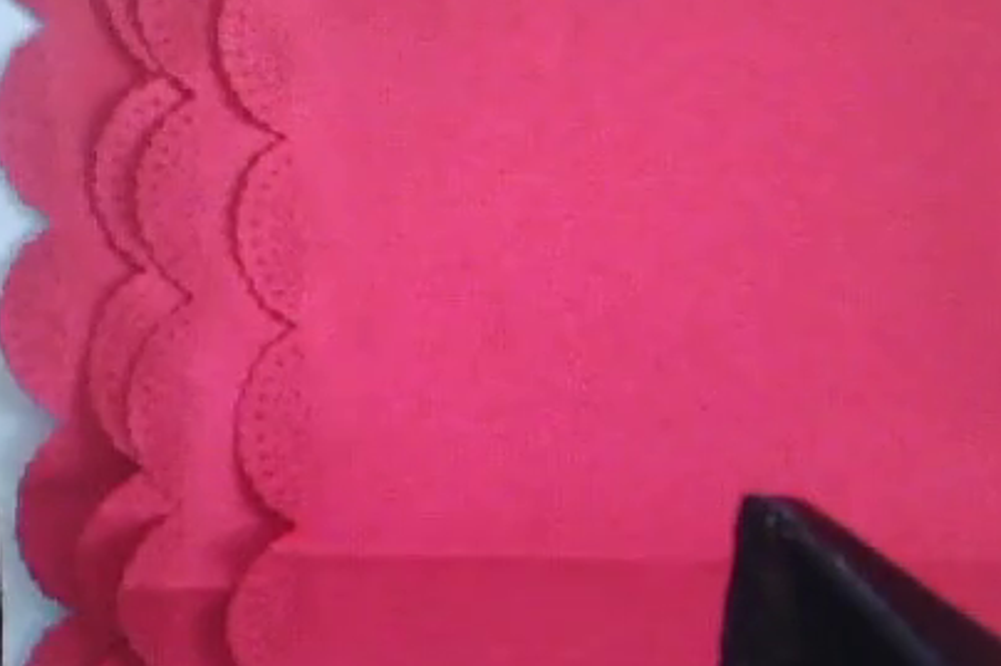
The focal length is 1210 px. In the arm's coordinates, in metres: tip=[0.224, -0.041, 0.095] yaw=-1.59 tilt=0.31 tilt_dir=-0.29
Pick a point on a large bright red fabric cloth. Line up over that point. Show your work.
Large bright red fabric cloth: pixel (665, 211)
Where the gripper would land: (320, 396)
Gap right in the picture ≈ 0.065 m
Gap up in the picture ≈ 0.034 m
Picture right, in the arm's axes = (cos(yaw), sin(yaw)) = (cos(-1.59), sin(-1.59)) = (-0.019, -1.000)
Picture up, in the arm's axes = (-sin(yaw), cos(yaw)) = (1.000, -0.019)
Move = gap right · picture right + gap up · picture up = 0.065 · (-0.019, -1.000) + 0.034 · (1.000, -0.019) = (0.033, -0.066) m
Goal = tip + move = (0.224, -0.041) + (0.033, -0.066) = (0.257, -0.107) m
Distance to move = √(0.033² + (-0.066)²) = 0.074 m
Already lined up (within 0.02 m)? 0.074 ≥ 0.02, so no
